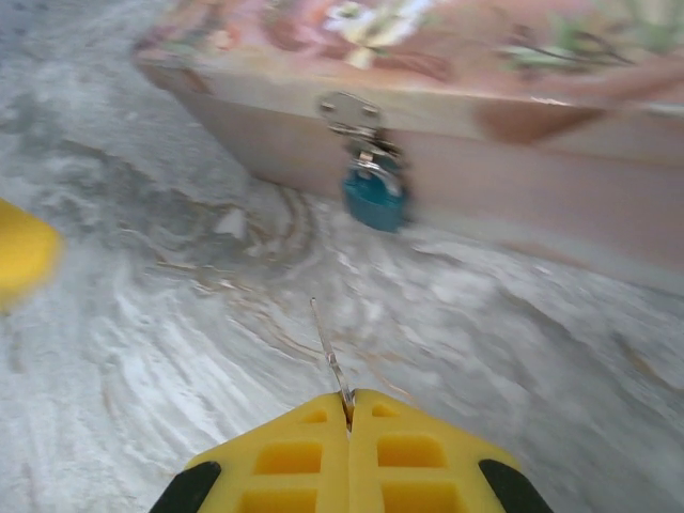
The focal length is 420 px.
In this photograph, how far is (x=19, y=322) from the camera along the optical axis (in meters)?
0.277

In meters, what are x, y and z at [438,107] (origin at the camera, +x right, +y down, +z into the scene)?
(0.024, -0.038, 0.105)

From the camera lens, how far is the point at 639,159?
8.9cm

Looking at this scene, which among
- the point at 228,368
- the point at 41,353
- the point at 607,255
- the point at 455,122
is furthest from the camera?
the point at 41,353

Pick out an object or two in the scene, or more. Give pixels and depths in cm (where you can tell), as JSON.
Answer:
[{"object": "padlock", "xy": [374, 198], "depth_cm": 15.5}, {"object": "silver hasp", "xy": [347, 110], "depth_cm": 12.6}, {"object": "key", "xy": [329, 353]}]

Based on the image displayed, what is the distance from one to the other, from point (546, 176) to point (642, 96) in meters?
0.033

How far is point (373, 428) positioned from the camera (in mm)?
74

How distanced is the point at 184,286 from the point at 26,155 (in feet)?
0.945

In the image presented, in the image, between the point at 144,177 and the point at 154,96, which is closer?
the point at 144,177

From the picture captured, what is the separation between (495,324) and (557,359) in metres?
0.024

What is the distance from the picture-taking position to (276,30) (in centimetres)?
14.4

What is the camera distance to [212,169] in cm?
26.5

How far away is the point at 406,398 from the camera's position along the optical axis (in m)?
0.156

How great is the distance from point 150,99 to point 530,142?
328 mm

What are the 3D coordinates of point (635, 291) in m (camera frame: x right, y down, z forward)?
(0.100, 0.012, 0.141)

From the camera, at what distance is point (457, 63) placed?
0.103m

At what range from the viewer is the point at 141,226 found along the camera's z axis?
269mm

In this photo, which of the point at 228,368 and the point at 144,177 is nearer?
the point at 228,368
